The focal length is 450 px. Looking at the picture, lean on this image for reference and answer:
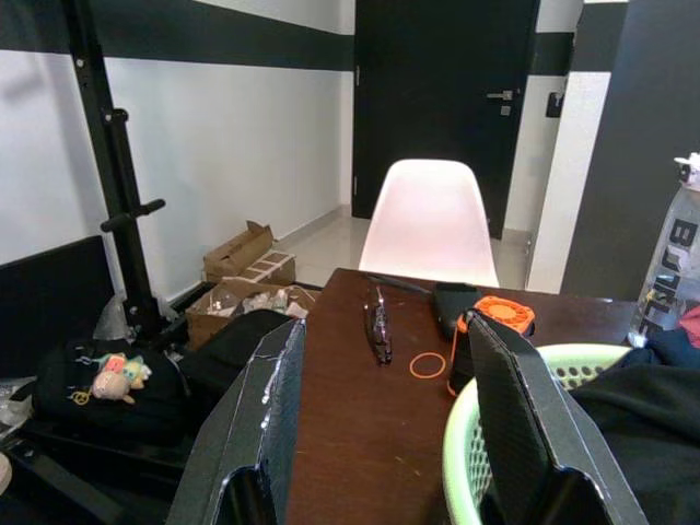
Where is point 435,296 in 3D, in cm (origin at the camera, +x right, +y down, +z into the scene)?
(11.0, 5.0, 61.1)

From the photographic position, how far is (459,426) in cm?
28.7

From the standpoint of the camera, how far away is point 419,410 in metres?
0.427

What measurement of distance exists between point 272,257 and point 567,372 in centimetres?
173.1

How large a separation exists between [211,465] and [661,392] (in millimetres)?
333

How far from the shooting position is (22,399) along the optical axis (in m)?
1.113

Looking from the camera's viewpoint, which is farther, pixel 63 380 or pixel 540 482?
pixel 63 380

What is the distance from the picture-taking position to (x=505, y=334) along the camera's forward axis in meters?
0.096

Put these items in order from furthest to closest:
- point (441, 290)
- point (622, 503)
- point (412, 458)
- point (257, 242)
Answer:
point (257, 242), point (441, 290), point (412, 458), point (622, 503)

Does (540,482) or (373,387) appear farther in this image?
(373,387)

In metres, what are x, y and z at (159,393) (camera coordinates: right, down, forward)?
(-0.514, 0.347, 1.162)

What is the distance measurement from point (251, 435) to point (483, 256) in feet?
3.925

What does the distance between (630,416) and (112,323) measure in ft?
4.712

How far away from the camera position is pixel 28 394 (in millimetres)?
1120

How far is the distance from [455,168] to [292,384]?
47.26 inches

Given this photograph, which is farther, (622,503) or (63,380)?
(63,380)

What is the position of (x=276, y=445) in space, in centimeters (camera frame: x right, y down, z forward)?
(-1.4, 3.2, 7.8)

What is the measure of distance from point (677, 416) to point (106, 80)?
1349 mm

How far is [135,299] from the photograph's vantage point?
1.372 metres

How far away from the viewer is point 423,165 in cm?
121.8

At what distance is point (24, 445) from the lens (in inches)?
41.38

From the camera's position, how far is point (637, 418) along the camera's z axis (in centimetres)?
30.8

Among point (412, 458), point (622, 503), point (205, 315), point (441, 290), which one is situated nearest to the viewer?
point (622, 503)
